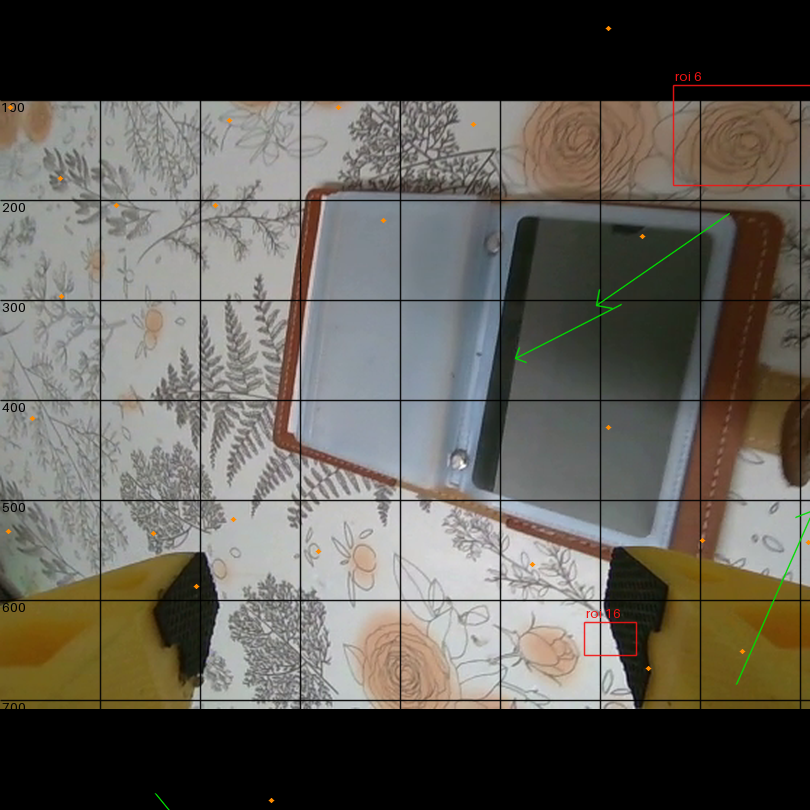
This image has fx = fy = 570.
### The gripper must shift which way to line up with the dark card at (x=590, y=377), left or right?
Right.

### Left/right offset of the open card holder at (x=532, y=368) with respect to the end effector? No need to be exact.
Right: 0.04 m.

